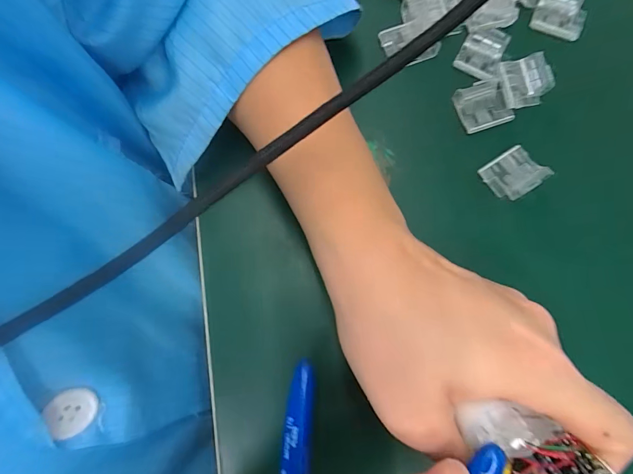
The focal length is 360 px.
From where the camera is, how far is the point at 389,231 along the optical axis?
5.84 inches

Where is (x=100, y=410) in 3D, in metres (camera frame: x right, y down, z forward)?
(-0.090, 0.073, 0.152)

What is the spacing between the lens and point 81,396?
0.476 feet

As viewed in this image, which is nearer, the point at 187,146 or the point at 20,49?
the point at 20,49

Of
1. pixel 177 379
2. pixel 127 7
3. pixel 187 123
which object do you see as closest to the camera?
pixel 127 7

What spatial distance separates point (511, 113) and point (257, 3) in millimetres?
153

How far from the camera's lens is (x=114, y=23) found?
150mm

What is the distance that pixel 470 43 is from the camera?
21.9 centimetres

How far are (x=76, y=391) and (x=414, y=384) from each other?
0.130 metres

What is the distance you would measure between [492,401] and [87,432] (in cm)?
15.8

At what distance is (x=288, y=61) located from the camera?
15.8cm

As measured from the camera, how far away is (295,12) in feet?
0.525

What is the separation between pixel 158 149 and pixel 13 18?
85 mm

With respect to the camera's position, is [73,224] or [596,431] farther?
[73,224]

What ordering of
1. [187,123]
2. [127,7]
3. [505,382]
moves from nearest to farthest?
[505,382], [127,7], [187,123]

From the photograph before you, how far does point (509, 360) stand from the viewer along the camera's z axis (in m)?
0.120

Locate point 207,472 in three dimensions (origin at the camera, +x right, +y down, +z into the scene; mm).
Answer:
(-63, 136, 210)

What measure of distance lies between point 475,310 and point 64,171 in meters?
0.173

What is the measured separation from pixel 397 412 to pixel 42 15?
18.6 centimetres

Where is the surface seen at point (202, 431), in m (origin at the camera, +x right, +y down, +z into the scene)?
(-0.067, 0.114, 0.212)

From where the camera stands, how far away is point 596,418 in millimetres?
120

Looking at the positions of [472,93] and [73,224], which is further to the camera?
[472,93]

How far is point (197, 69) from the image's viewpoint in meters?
0.160
